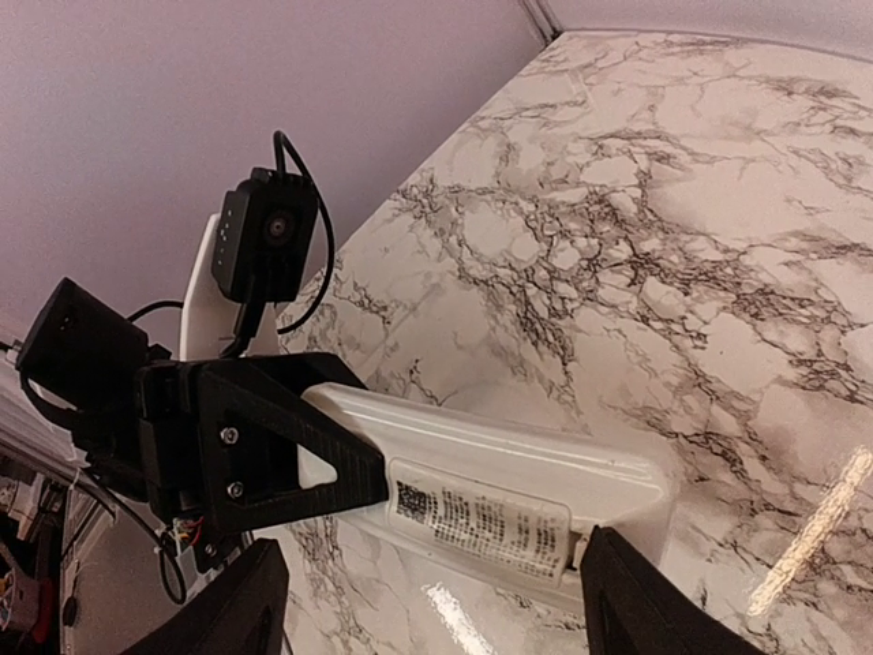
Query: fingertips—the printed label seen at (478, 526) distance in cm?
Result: The gap is 2.5 centimeters.
